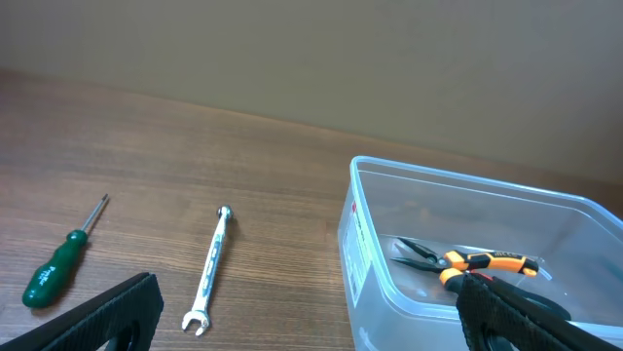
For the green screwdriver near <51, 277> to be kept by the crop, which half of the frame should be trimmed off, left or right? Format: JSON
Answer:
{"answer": "right"}
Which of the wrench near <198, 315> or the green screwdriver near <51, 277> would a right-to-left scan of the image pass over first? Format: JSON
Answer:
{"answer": "the wrench"}
